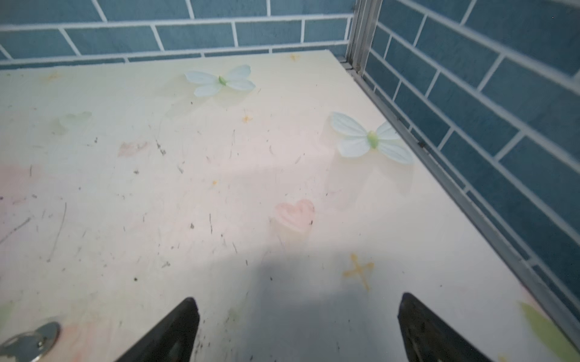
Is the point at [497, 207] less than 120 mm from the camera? No.
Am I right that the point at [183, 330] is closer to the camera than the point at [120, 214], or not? Yes.
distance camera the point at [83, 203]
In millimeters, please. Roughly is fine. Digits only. 183
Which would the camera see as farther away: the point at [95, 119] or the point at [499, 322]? point at [95, 119]
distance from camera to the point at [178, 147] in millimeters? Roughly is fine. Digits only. 229
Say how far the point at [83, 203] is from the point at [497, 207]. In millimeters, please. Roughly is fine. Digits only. 427
